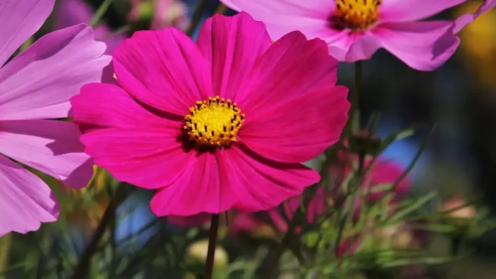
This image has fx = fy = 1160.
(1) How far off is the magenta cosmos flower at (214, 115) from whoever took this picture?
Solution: Around 0.30 m
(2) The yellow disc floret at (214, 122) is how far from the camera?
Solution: Around 0.30 m
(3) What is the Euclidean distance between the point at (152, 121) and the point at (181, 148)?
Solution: Around 0.01 m
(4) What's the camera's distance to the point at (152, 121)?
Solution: Around 0.30 m
